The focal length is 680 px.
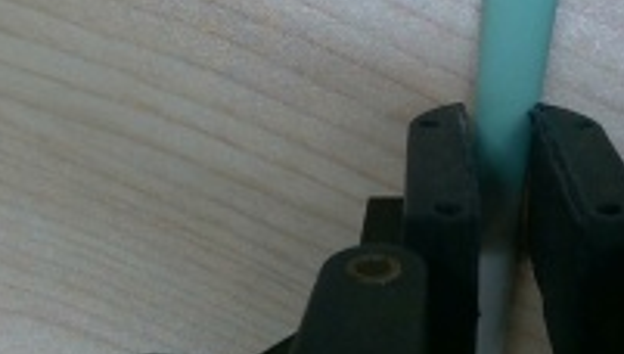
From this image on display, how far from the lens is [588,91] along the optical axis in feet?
0.334

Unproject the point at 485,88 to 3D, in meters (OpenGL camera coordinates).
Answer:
(0.024, 0.012, -0.091)

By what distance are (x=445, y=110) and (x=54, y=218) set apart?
2.67 inches

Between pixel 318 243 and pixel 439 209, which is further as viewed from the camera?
pixel 318 243

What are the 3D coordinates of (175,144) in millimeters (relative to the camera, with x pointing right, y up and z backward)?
(-22, 6, -116)

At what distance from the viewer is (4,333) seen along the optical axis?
0.126m

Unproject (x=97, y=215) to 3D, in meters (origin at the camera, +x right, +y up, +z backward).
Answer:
(-0.034, -0.006, -0.120)

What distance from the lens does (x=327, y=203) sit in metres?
0.113

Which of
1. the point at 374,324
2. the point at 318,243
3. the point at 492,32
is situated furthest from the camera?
the point at 318,243

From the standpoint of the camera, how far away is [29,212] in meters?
0.123

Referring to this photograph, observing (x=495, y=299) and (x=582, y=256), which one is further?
(x=495, y=299)

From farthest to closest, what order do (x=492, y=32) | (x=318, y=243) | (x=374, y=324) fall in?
(x=318, y=243)
(x=492, y=32)
(x=374, y=324)

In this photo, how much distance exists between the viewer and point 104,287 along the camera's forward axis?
122 millimetres

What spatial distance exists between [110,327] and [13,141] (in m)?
0.035

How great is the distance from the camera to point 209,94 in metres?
0.114

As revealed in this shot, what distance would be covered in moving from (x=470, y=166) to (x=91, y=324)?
7.4 cm

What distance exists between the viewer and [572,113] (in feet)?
0.296

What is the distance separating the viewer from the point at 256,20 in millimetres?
111

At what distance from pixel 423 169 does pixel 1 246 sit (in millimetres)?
79

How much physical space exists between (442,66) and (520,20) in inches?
0.80

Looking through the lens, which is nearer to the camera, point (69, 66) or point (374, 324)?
point (374, 324)

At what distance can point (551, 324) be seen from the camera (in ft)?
0.274

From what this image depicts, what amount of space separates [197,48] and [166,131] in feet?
0.048
